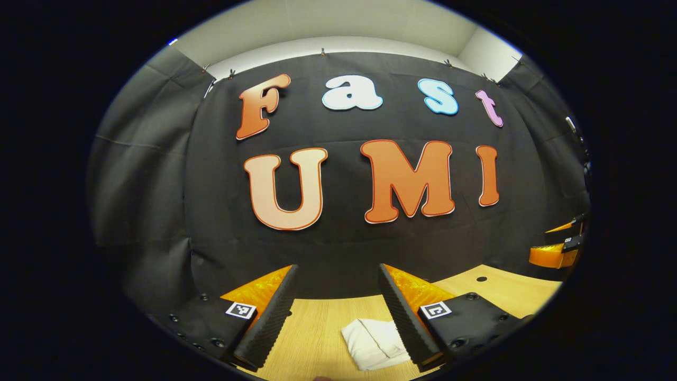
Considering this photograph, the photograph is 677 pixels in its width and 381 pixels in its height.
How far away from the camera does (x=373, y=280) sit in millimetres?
564

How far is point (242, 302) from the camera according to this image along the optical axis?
6.8cm

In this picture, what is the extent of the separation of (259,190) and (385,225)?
459 mm

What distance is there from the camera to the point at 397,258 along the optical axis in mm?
557

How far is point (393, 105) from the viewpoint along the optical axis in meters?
0.544

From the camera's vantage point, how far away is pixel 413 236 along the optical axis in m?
0.554

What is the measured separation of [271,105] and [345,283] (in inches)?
33.02

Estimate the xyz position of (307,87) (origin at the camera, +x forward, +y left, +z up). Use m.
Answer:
(0.551, 0.125, 0.494)

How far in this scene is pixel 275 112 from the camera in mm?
548

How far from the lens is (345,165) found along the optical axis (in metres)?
0.544

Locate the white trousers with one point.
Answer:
(374, 343)

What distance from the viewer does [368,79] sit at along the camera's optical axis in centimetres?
55.1

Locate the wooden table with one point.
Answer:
[317,328]

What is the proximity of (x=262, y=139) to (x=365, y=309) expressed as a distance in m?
0.828

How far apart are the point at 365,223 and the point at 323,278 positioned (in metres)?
0.288

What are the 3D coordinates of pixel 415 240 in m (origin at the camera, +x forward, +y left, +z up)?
(0.555, -0.288, -0.194)
